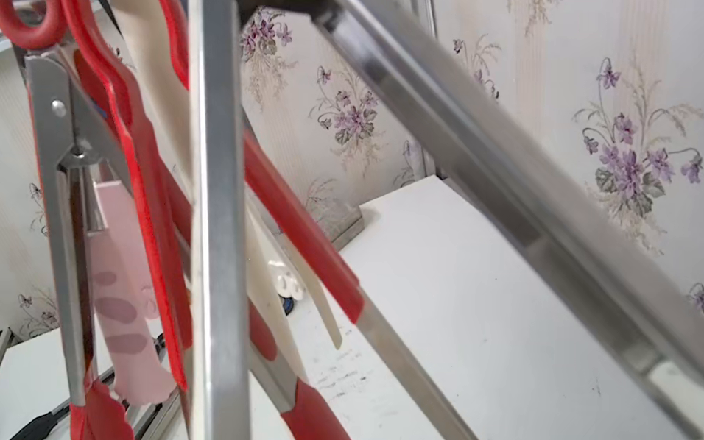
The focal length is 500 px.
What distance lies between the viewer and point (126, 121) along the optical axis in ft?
0.42

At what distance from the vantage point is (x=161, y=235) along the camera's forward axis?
14.1cm

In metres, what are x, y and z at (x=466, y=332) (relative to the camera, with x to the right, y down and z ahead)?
(0.106, 0.106, 0.545)

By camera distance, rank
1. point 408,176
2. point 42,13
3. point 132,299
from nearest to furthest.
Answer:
point 42,13 → point 132,299 → point 408,176

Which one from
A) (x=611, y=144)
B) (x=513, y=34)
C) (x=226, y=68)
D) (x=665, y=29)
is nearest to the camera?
(x=226, y=68)

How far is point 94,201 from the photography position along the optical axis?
0.532 ft

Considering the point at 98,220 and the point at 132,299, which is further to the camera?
the point at 132,299

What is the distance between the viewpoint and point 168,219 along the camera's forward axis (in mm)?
142

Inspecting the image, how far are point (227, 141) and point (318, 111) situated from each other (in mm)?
657

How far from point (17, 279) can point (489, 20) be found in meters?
0.73

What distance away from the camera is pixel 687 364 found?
0.11 metres

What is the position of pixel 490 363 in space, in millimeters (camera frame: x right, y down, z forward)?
(120, 125, 510)

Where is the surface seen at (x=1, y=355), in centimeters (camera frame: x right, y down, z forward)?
(-53.3, 19.7, 65.6)

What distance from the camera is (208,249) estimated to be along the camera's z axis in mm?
92

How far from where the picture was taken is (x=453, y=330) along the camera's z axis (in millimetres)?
550

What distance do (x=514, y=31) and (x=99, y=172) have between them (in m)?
0.52

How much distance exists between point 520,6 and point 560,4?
2.04 inches

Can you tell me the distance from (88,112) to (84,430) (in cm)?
15.1

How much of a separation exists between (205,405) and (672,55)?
45.5 cm

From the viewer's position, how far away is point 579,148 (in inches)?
21.79

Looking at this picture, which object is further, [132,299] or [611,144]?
[611,144]

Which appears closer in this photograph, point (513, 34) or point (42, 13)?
point (42, 13)

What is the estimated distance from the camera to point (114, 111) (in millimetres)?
126
